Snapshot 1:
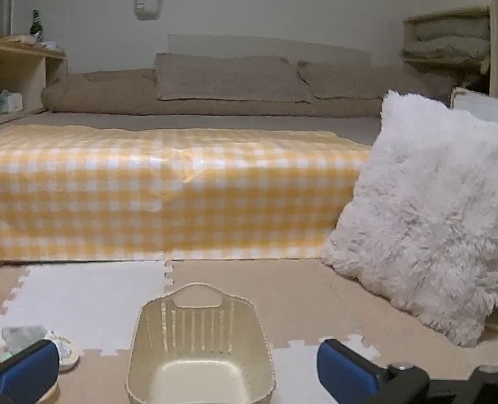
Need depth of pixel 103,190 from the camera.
about 0.69 m
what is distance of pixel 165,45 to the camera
about 2.00 m
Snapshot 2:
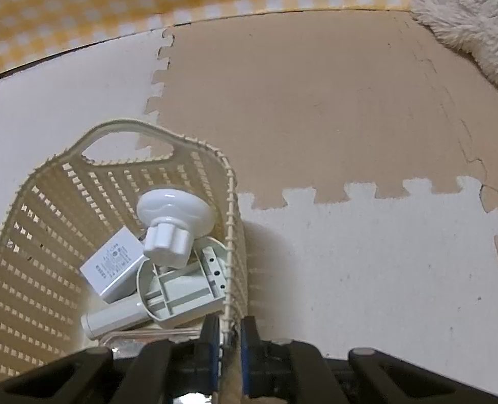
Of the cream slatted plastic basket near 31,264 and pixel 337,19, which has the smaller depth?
the cream slatted plastic basket near 31,264
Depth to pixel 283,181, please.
about 0.29 m
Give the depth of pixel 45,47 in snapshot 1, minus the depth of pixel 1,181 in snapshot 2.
1.23 m
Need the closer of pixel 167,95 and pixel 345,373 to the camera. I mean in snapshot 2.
pixel 345,373
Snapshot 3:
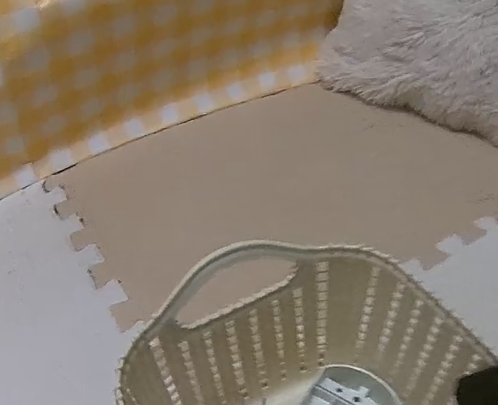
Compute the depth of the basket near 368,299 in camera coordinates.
about 0.24 m
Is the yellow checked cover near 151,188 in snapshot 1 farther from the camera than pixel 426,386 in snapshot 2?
yep
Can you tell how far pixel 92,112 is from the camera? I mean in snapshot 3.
about 0.47 m
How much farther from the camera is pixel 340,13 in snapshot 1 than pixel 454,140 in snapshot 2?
1.81 m
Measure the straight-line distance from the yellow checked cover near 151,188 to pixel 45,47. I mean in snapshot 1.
about 1.35 m
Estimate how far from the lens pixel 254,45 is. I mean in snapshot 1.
about 2.10 m
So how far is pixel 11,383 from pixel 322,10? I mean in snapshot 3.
about 0.48 m
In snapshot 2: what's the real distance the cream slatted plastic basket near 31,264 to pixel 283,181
about 0.19 m
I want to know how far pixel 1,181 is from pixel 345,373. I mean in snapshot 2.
about 0.40 m
